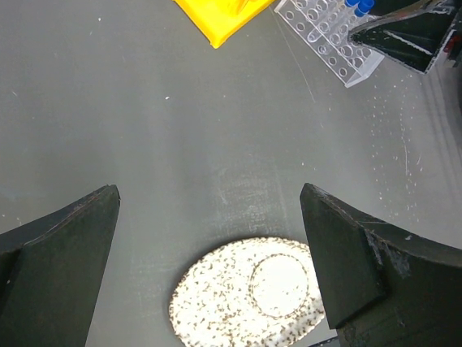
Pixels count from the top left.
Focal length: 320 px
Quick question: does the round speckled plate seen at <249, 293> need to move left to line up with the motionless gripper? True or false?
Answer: True
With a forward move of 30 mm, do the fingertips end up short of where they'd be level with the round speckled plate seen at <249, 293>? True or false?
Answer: False
